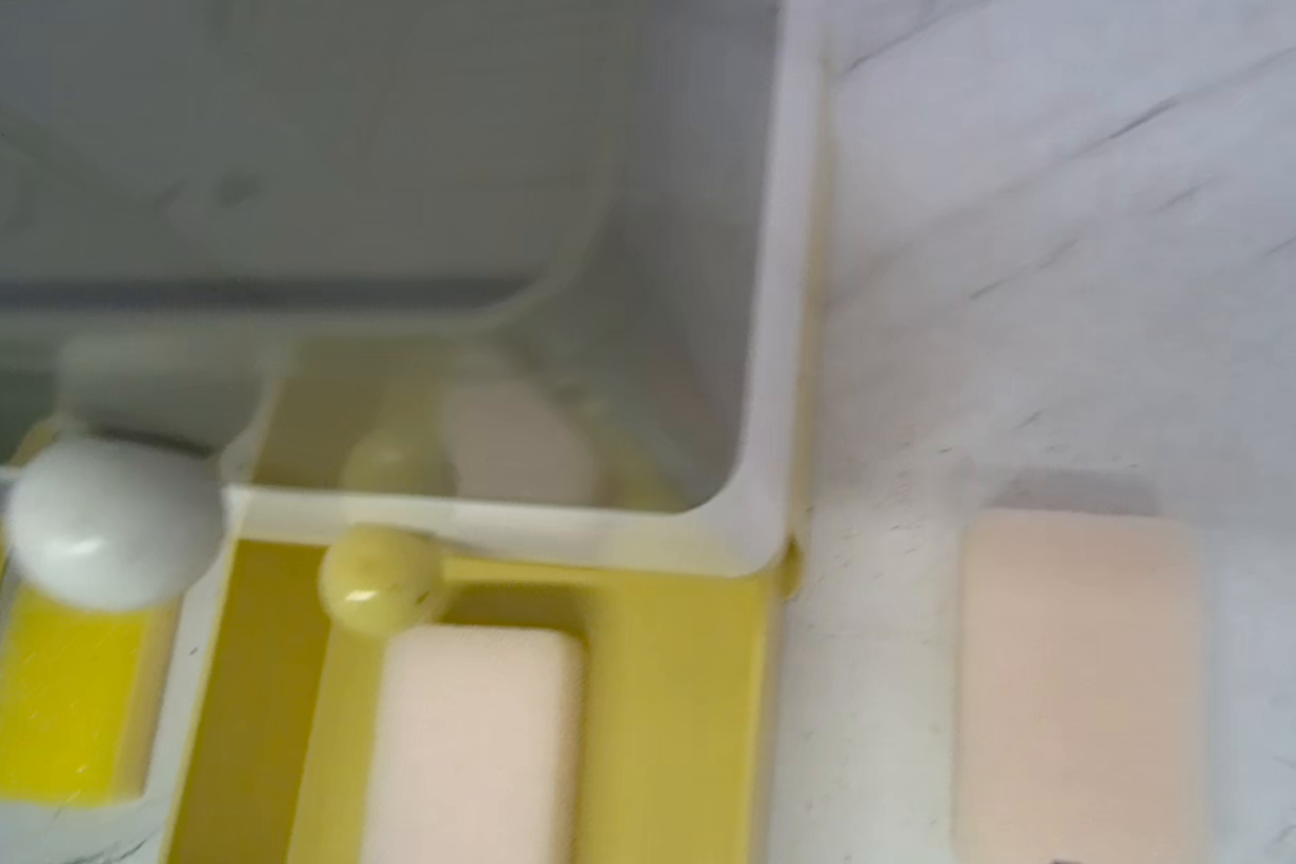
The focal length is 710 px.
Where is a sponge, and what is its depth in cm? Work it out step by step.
Position in the image: (477, 716)
Edges: (366, 806), (572, 819)
Apparent size = √((572 − 366)² + (819 − 806)²) = 206 px
Actual size ≈ 7.4 cm
Distance = focal length × actual size ÷ apparent size = 710 × 7.4 ÷ 206 = 25.5 cm
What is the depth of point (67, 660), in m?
0.306
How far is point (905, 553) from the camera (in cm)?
26.7
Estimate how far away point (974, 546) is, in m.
0.261
